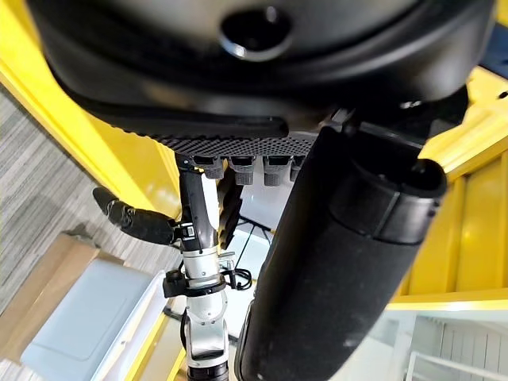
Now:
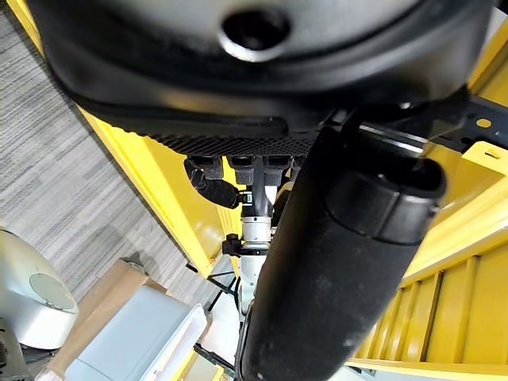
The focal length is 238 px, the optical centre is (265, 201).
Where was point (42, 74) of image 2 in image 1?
out of view
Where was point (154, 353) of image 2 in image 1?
[119, 324]
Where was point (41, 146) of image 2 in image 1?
out of view
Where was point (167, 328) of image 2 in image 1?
[129, 298]
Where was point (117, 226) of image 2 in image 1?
[51, 195]
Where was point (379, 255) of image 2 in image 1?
on the gripper
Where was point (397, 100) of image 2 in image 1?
on the gripper
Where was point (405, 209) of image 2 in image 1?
on the gripper
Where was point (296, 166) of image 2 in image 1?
on the gripper
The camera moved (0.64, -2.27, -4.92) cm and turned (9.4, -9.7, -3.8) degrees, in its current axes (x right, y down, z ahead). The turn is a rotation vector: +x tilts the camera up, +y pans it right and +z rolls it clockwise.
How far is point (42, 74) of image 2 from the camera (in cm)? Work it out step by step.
In image 1: out of view, so can't triangulate
Depth ≈ 67.8 cm
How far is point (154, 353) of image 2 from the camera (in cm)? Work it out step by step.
In image 1: (119, 324)
Lens distortion: small
With the camera's turn undone = (119, 324) rotated by (-9.4, 9.7, 3.8) degrees = (150, 355)
Parallax in x = 150 − 154 = -4 px, too small to triangulate
Depth ≈ 94.1 cm
